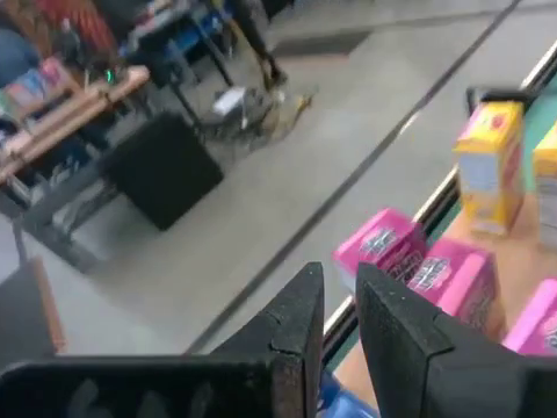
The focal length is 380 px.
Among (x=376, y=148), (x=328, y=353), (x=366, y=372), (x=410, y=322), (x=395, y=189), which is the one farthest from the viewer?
(x=376, y=148)

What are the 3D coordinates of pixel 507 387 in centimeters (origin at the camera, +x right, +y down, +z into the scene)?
(2.4, 1.9, 3.7)

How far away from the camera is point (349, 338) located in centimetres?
42.9

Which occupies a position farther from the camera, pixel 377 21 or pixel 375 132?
pixel 377 21

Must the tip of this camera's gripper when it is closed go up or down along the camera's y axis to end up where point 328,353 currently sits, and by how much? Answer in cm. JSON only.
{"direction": "down", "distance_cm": 14.5}

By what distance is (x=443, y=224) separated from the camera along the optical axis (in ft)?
1.55

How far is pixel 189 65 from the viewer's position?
14.509 feet

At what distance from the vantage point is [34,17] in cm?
260.3

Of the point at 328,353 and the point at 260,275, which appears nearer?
the point at 328,353

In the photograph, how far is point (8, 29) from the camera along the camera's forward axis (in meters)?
2.53

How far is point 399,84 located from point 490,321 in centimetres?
262.0

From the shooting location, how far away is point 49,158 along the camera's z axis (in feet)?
8.47

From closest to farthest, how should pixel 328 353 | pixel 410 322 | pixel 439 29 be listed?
pixel 410 322 < pixel 328 353 < pixel 439 29

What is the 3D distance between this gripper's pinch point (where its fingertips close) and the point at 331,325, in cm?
36.5

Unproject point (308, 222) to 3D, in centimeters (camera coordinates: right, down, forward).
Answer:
(15.9, 7.1, 198.6)

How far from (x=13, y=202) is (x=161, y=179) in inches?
37.05

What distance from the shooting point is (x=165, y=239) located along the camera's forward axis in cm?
253.8

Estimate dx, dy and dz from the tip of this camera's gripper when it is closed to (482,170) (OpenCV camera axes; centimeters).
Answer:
(17.4, -5.7, 23.2)

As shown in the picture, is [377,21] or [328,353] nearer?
[328,353]

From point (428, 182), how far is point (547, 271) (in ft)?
5.00

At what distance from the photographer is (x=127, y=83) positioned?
8.036ft

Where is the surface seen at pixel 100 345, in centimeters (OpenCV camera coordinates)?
(-93.9, 72.2, 204.3)

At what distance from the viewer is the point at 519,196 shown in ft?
1.25

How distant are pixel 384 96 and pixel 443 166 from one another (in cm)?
95.1

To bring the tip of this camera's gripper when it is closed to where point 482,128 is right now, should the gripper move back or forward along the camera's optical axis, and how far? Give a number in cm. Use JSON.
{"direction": "forward", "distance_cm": 22.8}

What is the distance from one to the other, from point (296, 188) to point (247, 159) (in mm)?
706

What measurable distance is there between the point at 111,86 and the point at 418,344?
9.259 feet
